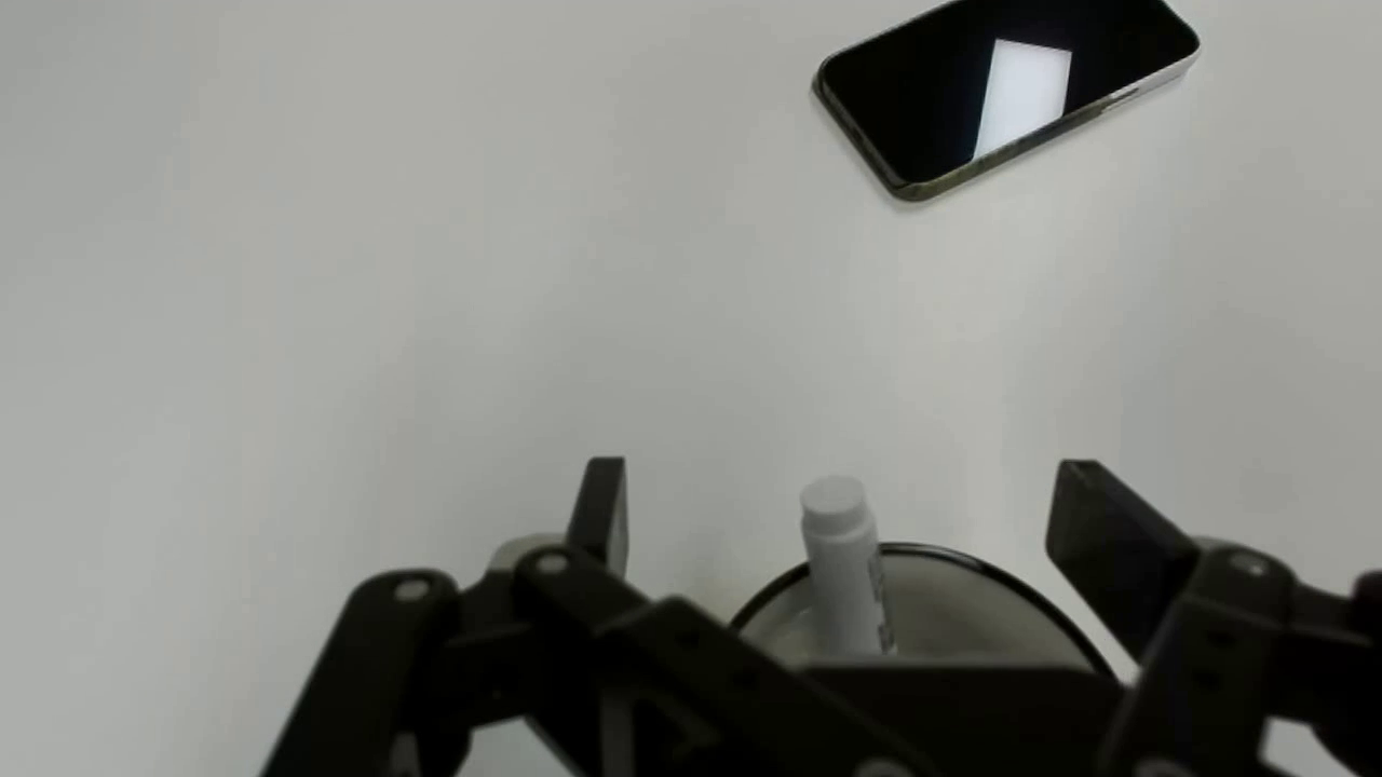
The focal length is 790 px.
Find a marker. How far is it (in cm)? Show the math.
Position in the image: (851, 624)
Edges: (809, 573), (880, 562)
Apparent span = √((880 − 809)² + (573 − 562)²) = 72 px
Real span ≈ 1.4 cm
Distance = focal length × real span / apparent span = 790 × 1.4 / 72 = 15.4 cm
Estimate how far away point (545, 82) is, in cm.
33.8
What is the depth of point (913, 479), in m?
0.27
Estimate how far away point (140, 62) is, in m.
0.35
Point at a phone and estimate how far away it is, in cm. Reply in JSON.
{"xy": [986, 77], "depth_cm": 32.4}
